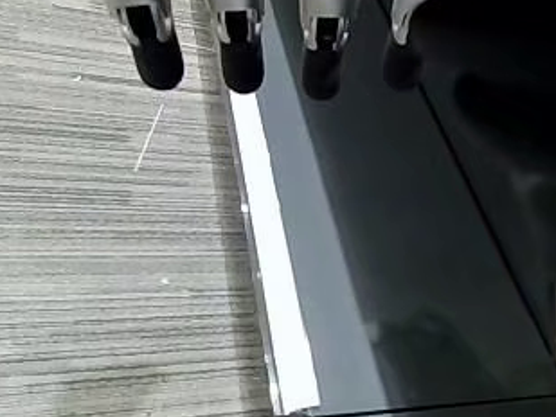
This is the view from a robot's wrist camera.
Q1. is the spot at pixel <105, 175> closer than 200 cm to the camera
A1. Yes.

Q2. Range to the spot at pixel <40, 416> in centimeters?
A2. 57.7

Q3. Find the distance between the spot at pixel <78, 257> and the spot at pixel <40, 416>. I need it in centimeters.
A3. 18.4

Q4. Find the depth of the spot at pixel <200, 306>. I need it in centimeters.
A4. 69.3

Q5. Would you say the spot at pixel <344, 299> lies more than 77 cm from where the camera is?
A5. No.

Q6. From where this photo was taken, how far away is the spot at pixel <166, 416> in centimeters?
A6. 60.6

